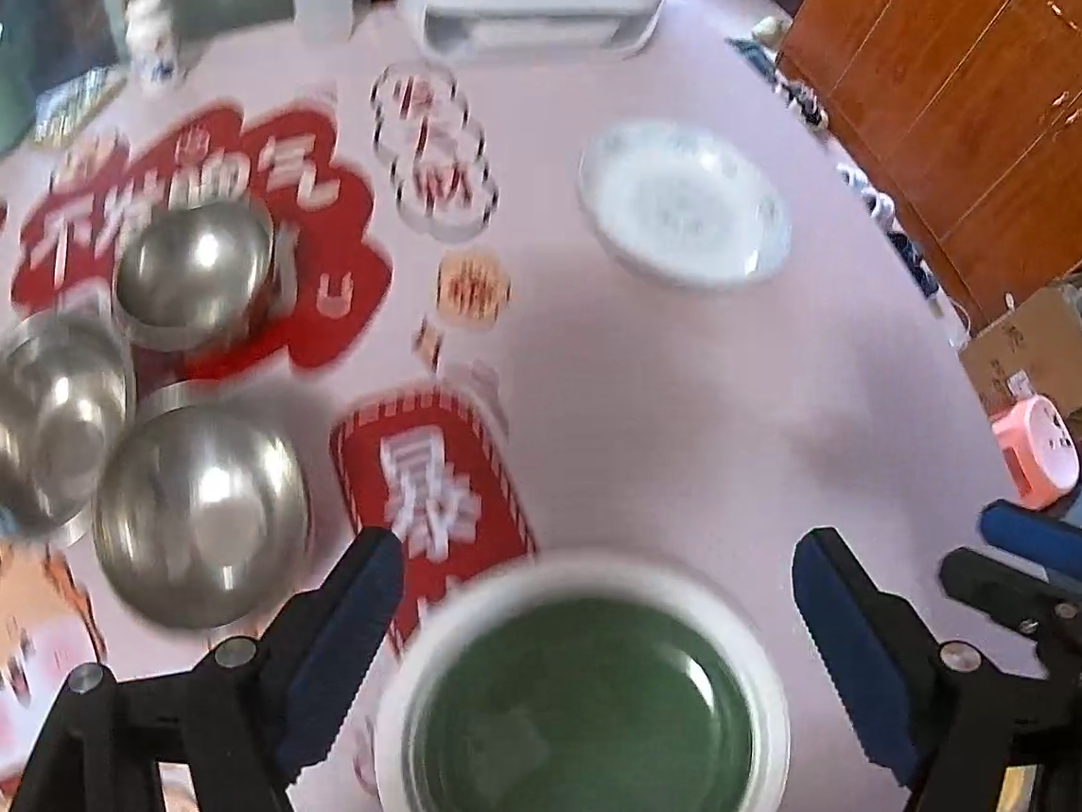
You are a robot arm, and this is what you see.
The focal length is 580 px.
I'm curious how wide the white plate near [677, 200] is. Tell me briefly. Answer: Something like 0.181 m.
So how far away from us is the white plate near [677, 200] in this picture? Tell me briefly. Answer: 0.461 m.
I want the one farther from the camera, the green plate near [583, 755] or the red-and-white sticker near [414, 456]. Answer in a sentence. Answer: The more distant is the red-and-white sticker.
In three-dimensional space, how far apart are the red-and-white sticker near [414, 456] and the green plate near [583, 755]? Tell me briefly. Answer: Looks like 0.194 m.
